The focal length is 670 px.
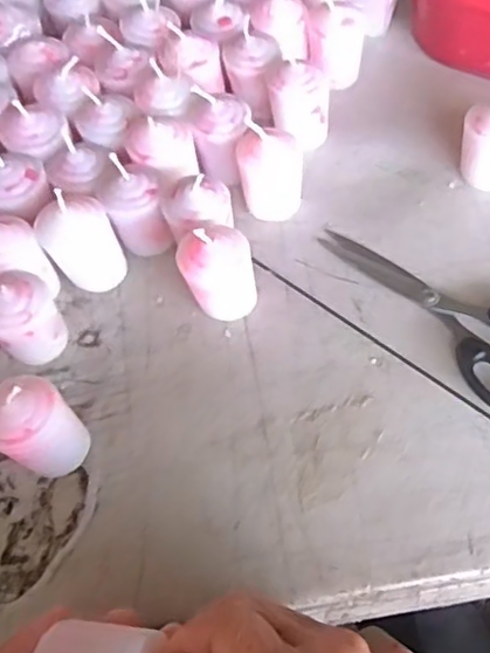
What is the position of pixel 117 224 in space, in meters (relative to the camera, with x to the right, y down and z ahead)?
(-0.069, -0.054, 0.413)

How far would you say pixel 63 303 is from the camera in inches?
16.94

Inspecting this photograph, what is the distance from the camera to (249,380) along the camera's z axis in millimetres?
377

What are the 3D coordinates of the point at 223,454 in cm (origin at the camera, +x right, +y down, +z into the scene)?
(-1.0, 6.9, 35.3)

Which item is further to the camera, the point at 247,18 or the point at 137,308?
the point at 247,18

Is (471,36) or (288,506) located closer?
(288,506)

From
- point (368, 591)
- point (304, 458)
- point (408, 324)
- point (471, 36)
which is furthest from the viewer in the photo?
point (471, 36)

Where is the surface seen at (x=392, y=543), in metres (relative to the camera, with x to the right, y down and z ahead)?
(0.072, 0.108, 0.313)

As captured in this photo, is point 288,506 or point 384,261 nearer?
point 288,506

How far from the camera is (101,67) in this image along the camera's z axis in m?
0.479

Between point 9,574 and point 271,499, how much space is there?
13.5 cm

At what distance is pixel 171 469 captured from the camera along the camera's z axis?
354 millimetres

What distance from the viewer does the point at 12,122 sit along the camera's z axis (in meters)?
0.452

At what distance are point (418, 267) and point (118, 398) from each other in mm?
189

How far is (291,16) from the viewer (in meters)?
0.485

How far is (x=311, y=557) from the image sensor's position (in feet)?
1.038

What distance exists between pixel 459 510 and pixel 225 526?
0.119 metres

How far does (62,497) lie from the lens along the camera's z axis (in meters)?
0.361

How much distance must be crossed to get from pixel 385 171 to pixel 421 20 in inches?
5.28

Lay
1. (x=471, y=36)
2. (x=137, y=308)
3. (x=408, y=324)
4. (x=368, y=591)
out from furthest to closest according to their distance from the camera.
1. (x=471, y=36)
2. (x=137, y=308)
3. (x=408, y=324)
4. (x=368, y=591)

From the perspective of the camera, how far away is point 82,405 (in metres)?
0.387

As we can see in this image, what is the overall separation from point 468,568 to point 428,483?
0.047m

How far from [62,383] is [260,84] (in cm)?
22.7
